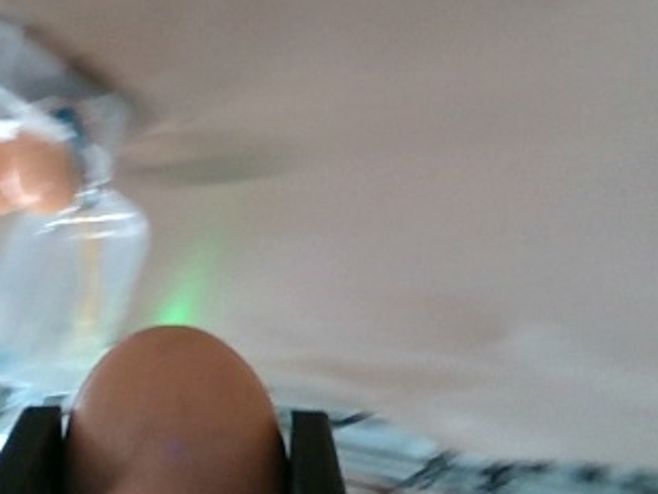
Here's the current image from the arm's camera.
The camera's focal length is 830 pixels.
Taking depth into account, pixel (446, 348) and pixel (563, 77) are 0.359 m apart.
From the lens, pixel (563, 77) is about 0.283 m away.
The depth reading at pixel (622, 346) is 0.511 m.
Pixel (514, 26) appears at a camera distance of 0.264 m.
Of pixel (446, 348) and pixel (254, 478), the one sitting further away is pixel (446, 348).
